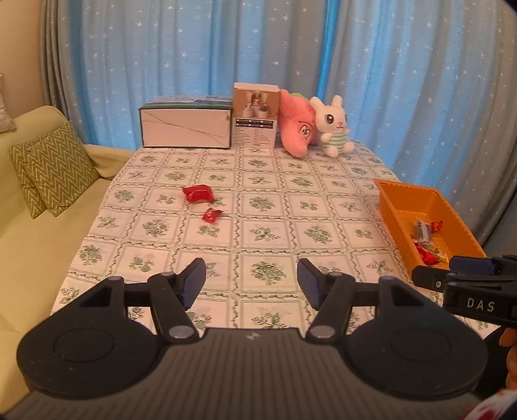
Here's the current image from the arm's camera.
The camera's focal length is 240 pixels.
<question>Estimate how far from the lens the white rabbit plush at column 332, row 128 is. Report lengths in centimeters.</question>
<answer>68 centimeters</answer>
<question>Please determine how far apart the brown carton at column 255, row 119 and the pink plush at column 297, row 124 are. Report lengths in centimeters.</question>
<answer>13 centimeters</answer>
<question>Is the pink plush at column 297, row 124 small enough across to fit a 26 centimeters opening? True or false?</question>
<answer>True</answer>
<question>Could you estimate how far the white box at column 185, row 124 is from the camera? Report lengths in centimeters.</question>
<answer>66 centimeters</answer>
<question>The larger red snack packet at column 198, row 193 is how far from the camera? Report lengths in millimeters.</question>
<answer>480 millimeters</answer>
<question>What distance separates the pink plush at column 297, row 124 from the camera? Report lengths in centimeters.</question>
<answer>70 centimeters</answer>
